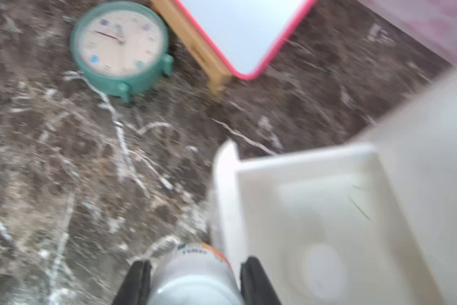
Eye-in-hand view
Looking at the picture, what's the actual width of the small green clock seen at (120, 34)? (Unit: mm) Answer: Around 124 mm, I'd say.
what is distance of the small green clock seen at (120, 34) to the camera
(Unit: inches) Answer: Roughly 14.9 in from the viewpoint.
